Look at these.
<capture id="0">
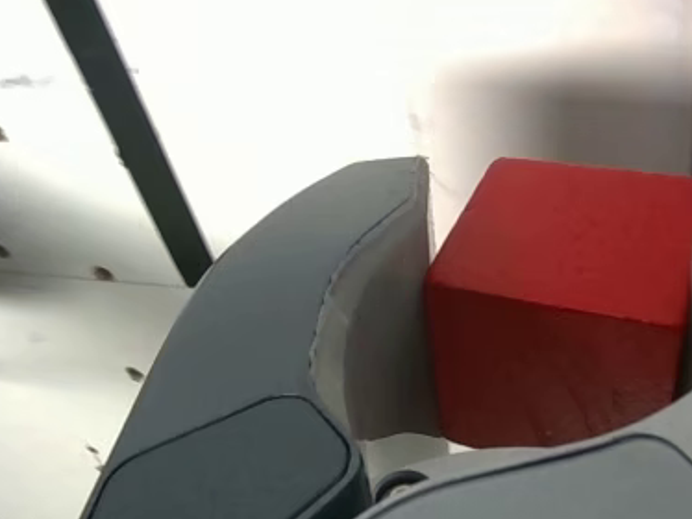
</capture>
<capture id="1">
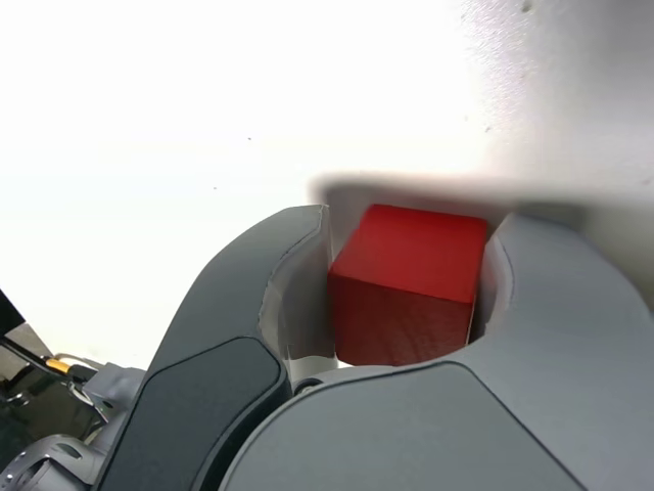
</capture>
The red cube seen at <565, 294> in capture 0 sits 100 mm from the camera.
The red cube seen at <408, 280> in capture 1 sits 105 mm from the camera.
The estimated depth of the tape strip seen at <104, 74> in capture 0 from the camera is 241 mm.
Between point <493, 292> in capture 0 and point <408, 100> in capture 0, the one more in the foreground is point <493, 292> in capture 0.
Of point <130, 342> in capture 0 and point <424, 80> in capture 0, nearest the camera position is point <424, 80> in capture 0.
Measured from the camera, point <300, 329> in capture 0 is 84 mm away.
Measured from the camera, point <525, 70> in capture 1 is 99 mm away.
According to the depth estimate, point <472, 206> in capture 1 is 126 mm from the camera.
